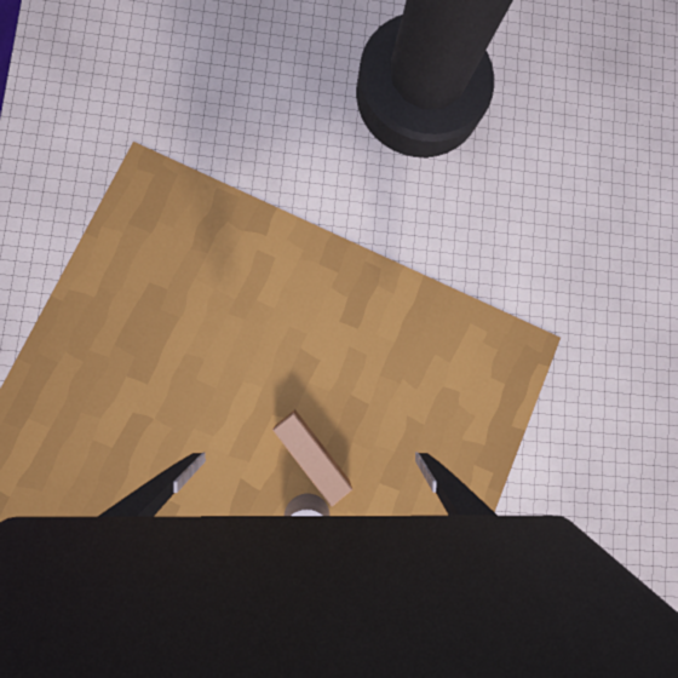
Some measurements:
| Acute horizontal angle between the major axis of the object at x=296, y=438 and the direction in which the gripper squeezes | 52 deg |
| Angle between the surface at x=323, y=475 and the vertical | 90 deg |
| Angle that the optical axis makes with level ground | 84 deg |
